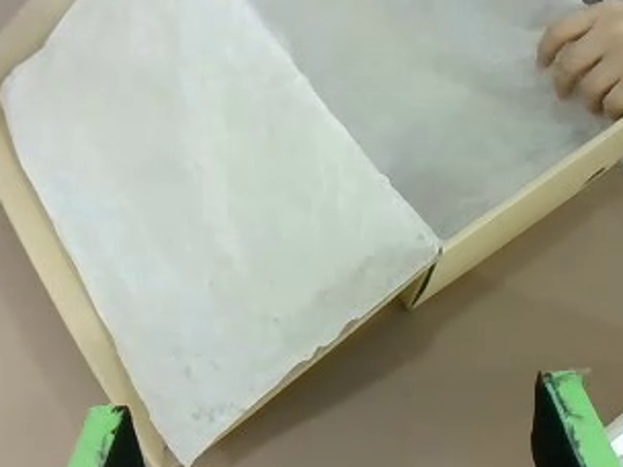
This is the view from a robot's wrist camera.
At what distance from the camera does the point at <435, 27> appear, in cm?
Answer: 59.5 cm
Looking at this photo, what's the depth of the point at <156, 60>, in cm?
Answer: 49.4 cm
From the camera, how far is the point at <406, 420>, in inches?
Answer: 19.2 in
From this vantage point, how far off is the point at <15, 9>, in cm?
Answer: 61.8 cm
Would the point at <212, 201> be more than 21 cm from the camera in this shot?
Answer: yes
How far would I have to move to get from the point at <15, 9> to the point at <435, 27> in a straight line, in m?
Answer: 0.375 m
